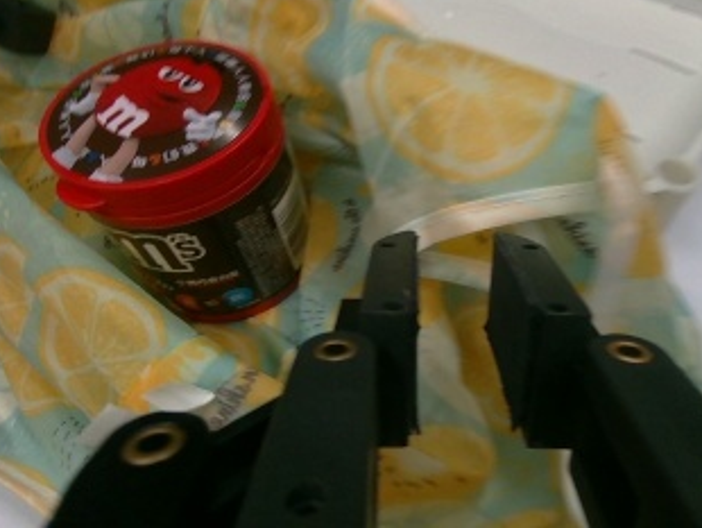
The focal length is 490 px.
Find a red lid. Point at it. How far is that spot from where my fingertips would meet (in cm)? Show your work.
Where the fingertips would meet: pixel (450, 284), depth ≈ 11.2 cm
Red lid: pixel (164, 137), depth ≈ 13.0 cm
Ahead = object depth - fingertip depth = 13.0 - 11.2 = 1.8 cm
Right of the fingertips ≈ -7.4 cm
Down from the fingertips ≈ -3.8 cm
Total distance = √(ahead² + right² + down²) = √(1.8² + (-7.4)² + (-3.8)²) = 8.5 cm
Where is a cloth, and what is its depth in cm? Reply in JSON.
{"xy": [456, 148], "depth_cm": 14.6}
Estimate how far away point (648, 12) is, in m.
0.283
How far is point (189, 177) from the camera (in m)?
0.126
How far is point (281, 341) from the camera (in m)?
0.175
